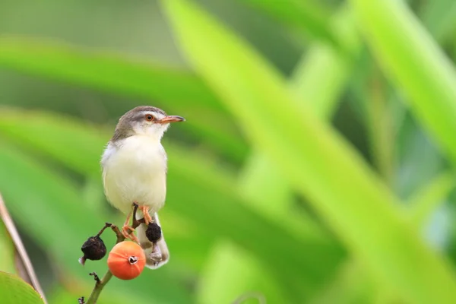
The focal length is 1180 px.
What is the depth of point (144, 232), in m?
0.694
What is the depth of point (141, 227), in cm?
70.1
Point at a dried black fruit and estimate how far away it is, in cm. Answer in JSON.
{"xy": [93, 249], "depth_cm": 67.7}
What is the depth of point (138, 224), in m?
0.691
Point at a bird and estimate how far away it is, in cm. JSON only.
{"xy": [139, 174], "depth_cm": 67.3}
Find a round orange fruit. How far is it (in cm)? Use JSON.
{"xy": [126, 260], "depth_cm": 66.7}
